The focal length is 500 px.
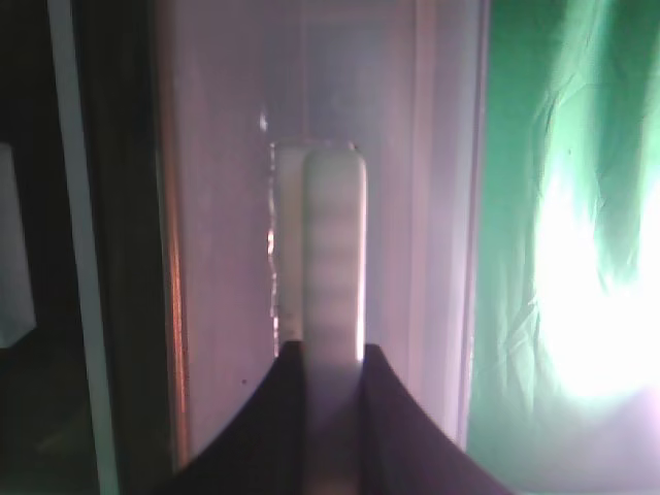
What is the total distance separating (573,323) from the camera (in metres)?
0.544

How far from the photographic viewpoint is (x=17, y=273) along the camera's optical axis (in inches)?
11.01

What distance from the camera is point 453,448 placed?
76 millimetres

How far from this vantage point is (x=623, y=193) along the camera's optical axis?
0.521 m

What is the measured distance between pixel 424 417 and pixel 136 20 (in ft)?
0.833

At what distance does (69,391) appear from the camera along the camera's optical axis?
29.8cm

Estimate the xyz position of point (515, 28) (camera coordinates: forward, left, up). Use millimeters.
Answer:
(477, -171, 188)

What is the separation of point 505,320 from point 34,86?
18.48 inches

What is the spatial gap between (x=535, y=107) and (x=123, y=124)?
0.384 meters

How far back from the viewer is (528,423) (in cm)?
56.8

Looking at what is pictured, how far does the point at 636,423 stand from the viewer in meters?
0.572

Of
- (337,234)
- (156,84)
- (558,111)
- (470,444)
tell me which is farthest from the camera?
(470,444)

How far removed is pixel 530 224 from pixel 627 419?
0.258 m

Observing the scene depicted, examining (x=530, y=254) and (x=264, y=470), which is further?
(x=530, y=254)

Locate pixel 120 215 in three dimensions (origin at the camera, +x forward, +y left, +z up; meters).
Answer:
(0.278, 0.116, 0.008)

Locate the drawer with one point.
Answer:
(218,206)

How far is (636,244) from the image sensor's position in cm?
53.2
